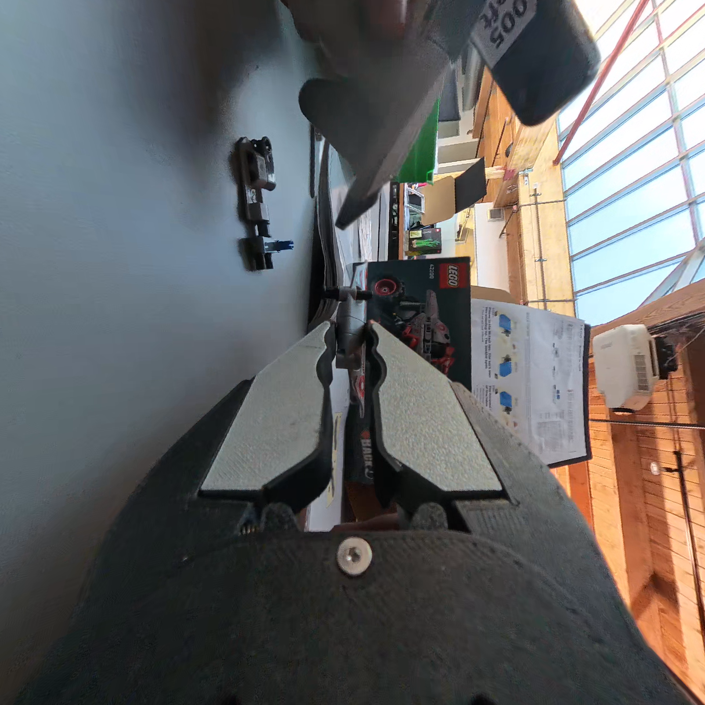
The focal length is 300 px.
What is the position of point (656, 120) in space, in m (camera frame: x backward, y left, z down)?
(-4.558, -4.682, -3.568)

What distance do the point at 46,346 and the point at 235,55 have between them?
0.507 ft

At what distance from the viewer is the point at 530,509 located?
61mm

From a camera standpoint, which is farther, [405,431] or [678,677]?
[678,677]

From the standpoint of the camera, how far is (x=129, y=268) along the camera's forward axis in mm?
89

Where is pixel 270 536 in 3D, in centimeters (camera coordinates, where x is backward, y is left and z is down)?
(-5.2, 1.5, 3.3)

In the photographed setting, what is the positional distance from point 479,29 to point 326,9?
0.126 meters

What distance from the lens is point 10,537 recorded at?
0.063 metres

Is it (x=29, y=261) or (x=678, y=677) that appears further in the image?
(x=678, y=677)

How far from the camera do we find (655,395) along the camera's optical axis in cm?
332.6

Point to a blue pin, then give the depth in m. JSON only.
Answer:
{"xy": [283, 246], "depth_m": 0.162}

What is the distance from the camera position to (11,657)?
0.063 m

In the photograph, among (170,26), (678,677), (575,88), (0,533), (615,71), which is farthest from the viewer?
(615,71)

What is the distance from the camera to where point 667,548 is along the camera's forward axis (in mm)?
3161

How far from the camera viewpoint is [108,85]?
8.2cm

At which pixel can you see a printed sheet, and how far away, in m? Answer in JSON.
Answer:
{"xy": [534, 381], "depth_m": 0.533}

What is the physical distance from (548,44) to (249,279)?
0.710ft

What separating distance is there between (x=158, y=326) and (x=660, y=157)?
23.765 ft

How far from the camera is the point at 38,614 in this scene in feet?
0.220

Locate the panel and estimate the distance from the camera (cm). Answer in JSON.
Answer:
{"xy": [349, 332], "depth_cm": 13.4}
